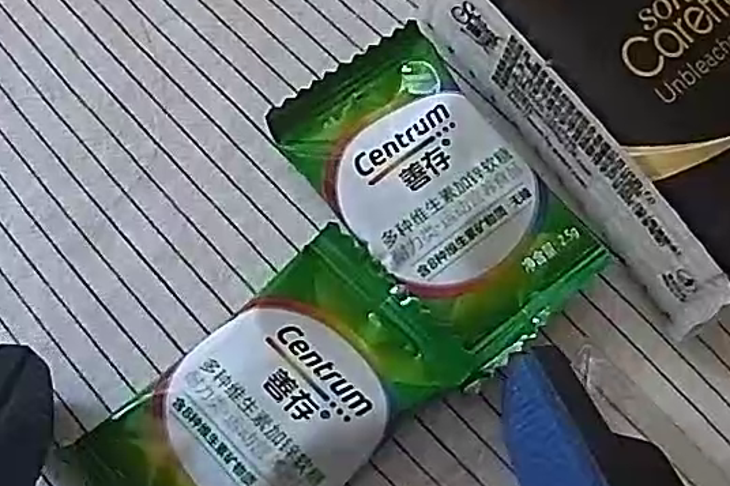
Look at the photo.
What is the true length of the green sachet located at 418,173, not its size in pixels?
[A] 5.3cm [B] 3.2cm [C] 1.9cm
[A]

